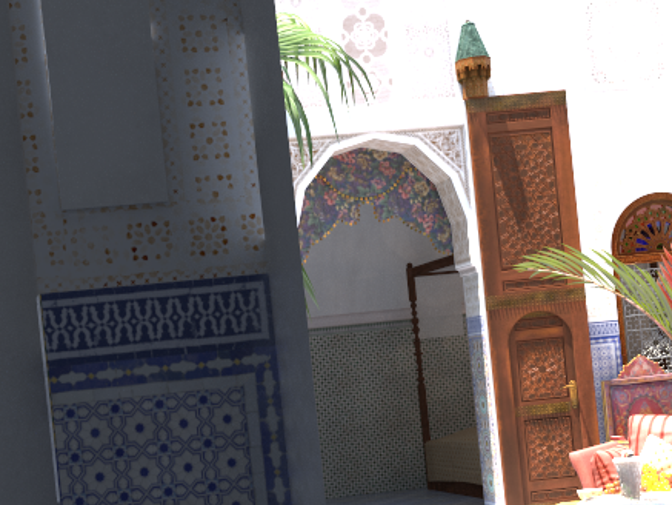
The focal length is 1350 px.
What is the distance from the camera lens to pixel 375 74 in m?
7.91

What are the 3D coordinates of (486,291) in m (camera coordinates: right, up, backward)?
(0.85, -0.23, -7.87)

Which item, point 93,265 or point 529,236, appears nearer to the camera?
point 93,265

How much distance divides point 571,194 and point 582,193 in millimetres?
182

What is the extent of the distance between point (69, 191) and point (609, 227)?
6.73m

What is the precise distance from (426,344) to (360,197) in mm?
2886

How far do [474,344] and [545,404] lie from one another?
544 millimetres

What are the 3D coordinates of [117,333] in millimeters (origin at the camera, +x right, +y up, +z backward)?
(-285, -104, -1744)

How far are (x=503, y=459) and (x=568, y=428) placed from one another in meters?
0.42

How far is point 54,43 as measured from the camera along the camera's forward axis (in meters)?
1.76

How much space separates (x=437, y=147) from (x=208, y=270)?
627 cm

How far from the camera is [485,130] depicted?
7.97 metres

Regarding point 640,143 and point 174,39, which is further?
point 640,143

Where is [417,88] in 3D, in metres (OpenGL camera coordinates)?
(0.45, 0.92, -7.97)

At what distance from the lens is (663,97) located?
330 inches

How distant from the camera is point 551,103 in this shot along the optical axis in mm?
8048

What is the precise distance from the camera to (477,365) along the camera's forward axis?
8.06m

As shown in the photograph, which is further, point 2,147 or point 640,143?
point 640,143

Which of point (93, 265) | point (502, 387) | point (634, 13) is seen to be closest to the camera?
point (93, 265)

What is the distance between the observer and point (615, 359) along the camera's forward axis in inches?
319

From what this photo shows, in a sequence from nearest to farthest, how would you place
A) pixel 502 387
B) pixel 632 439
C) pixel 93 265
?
pixel 93 265 → pixel 632 439 → pixel 502 387

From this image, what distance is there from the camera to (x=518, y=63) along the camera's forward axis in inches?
321

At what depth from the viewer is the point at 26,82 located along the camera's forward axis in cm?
175
